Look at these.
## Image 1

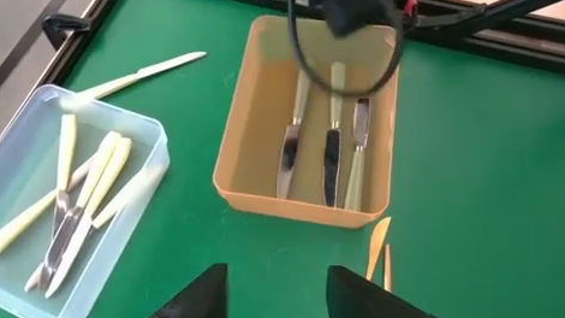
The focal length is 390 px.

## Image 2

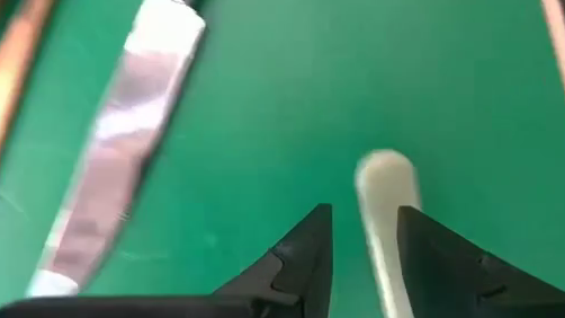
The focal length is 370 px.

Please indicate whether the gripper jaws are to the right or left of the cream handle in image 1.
right
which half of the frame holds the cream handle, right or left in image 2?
right
